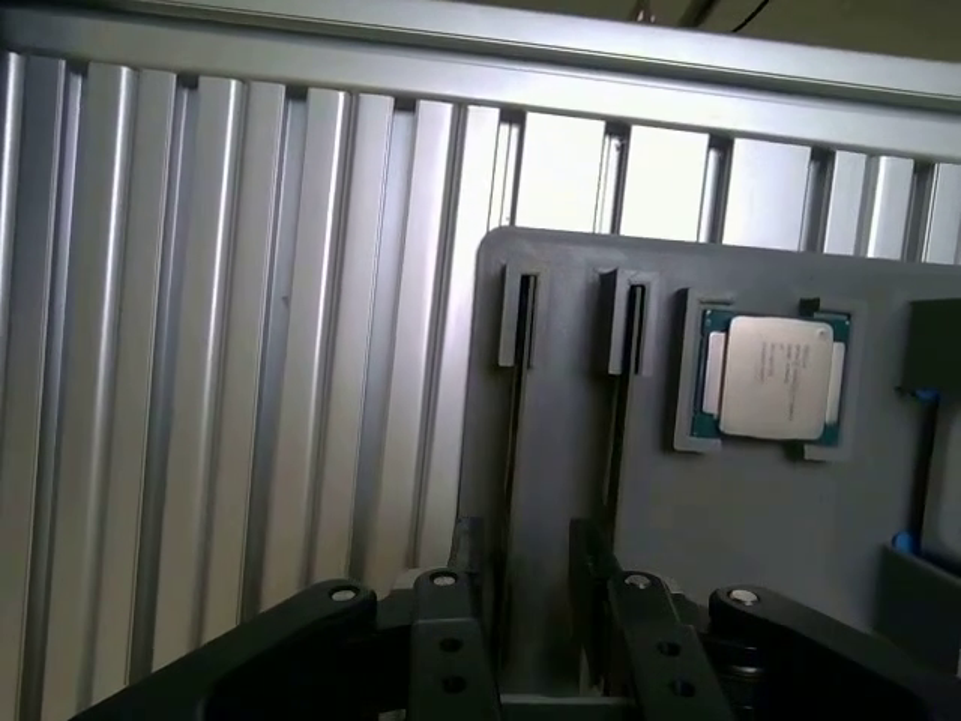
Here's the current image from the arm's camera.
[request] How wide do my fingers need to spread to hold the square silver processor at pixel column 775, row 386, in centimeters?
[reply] 3.9cm
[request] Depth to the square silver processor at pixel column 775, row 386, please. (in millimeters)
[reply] 204mm
